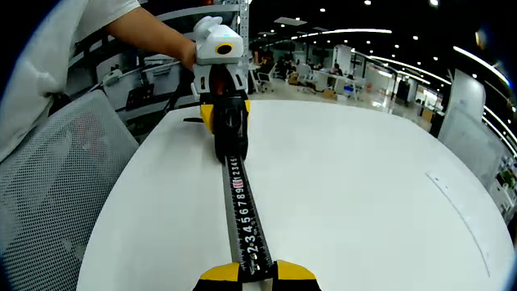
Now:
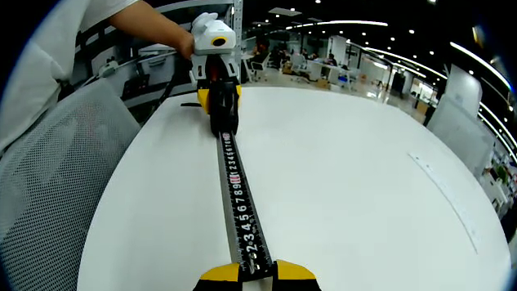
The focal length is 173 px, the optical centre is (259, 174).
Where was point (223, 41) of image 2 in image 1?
[229, 48]
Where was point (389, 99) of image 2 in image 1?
[394, 108]
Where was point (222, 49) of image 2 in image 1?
[228, 58]
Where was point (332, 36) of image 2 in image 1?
[336, 45]
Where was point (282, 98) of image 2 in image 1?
[292, 112]
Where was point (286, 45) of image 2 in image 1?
[292, 55]
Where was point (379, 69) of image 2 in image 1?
[384, 78]
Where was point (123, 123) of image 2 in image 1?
[120, 139]
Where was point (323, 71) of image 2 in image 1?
[329, 81]
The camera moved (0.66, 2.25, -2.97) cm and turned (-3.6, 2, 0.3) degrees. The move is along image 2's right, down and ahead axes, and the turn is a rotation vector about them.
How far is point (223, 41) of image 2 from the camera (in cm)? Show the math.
Same point in image 1: (229, 48)
Lens distortion: too large to triangulate
Depth by eye ≈ 24.3 cm
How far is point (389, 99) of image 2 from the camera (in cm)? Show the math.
Same point in image 1: (394, 108)
Lens distortion: too large to triangulate
Depth by eye ≈ 364.8 cm
